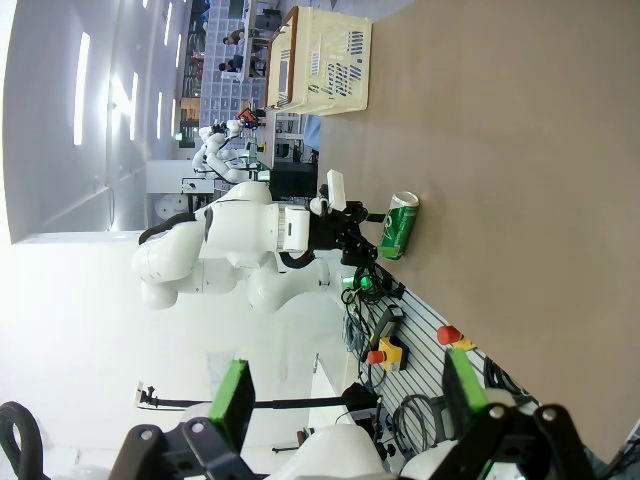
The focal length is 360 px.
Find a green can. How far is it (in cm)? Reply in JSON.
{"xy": [403, 210], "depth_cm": 66.2}
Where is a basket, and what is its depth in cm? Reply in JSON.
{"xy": [318, 49], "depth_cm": 78.4}
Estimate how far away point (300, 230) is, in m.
0.605
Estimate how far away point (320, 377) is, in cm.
214.8
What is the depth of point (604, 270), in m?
0.306
